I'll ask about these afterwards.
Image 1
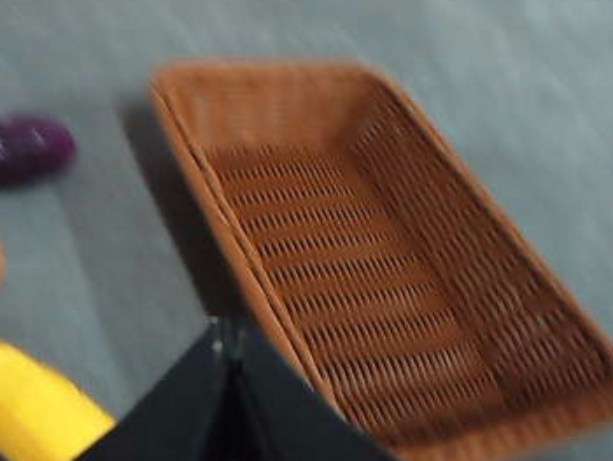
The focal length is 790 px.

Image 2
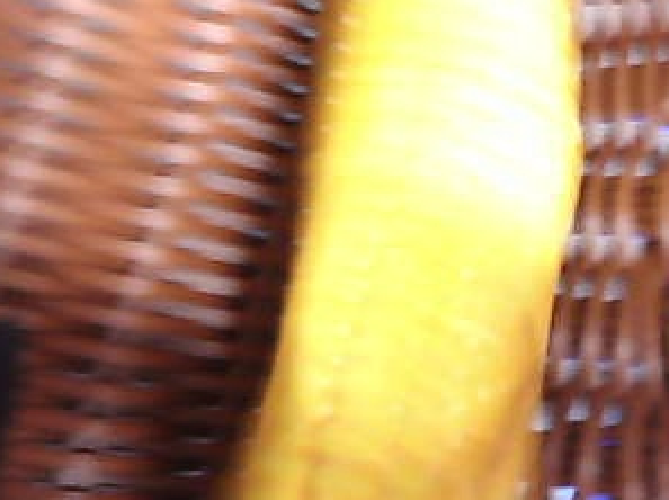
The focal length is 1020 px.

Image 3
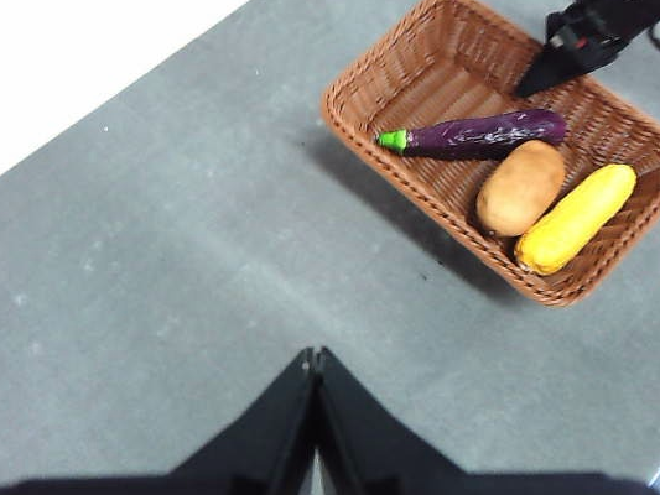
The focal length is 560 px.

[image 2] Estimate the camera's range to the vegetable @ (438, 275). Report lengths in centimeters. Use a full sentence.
The z-distance from the camera to the vegetable @ (438, 275) is 13.1 cm.

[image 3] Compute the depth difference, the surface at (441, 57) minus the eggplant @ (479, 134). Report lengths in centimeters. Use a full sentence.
The camera's distance to the surface at (441, 57) is greater than its distance to the eggplant @ (479, 134) by 9.6 cm.

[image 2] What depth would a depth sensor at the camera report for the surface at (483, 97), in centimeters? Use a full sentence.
Along the camera's viewing axis, the surface at (483, 97) is 13.6 cm out.

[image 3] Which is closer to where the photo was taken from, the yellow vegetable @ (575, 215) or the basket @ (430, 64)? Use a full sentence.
Looking at the yellow vegetable @ (575, 215) and the basket @ (430, 64), the camera sits closer to the yellow vegetable.

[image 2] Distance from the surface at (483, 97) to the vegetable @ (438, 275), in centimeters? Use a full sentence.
distance from the vegetable @ (438, 275) to the surface at (483, 97) is roughly 2.5 cm

